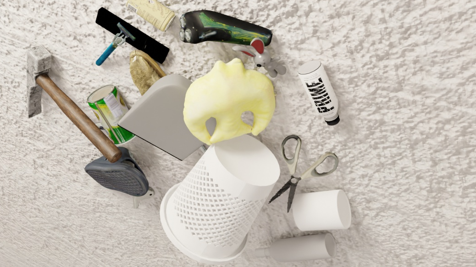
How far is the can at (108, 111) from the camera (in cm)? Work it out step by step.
Opposite edges: (99, 87), (127, 142)
Real span ≈ 13.1 cm
Span in the image = √((127 − 99)² + (142 − 87)²) = 62 px
Focal length ≈ 420 px
Distance from the camera = focal length × real span ÷ span in the image = 420 × 13.1 ÷ 62 = 88.7 cm
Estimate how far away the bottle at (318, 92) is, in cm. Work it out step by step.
Opposite edges: (307, 62), (335, 124)
Real span ≈ 11.3 cm
Span in the image = √((335 − 307)² + (124 − 62)²) = 68 px
Distance from the camera = focal length × real span ÷ span in the image = 420 × 11.3 ÷ 68 = 69.8 cm
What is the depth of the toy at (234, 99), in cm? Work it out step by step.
Opposite edges: (184, 101), (275, 101)
Real span ≈ 15.9 cm
Span in the image = 275 − 184 = 91 px
Distance from the camera = focal length × real span ÷ span in the image = 420 × 15.9 ÷ 91 = 73.4 cm
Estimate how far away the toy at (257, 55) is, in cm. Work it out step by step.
Opposite edges: (240, 45), (281, 74)
Real span ≈ 8.2 cm
Span in the image = √((281 − 240)² + (74 − 45)²) = 50 px
Distance from the camera = focal length × real span ÷ span in the image = 420 × 8.2 ÷ 50 = 68.9 cm
